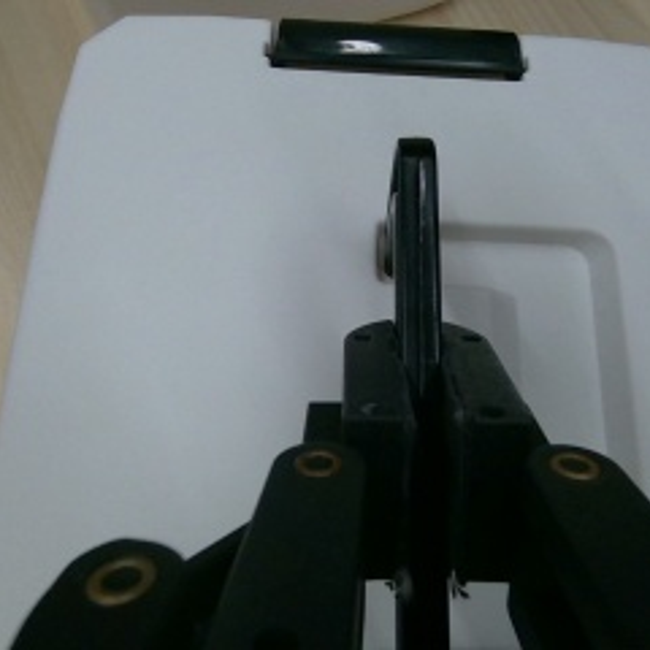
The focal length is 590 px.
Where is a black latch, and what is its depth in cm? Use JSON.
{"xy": [396, 47], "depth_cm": 15.1}
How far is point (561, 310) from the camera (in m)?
0.136
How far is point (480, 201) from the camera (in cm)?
13.8
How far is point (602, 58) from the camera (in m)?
0.161
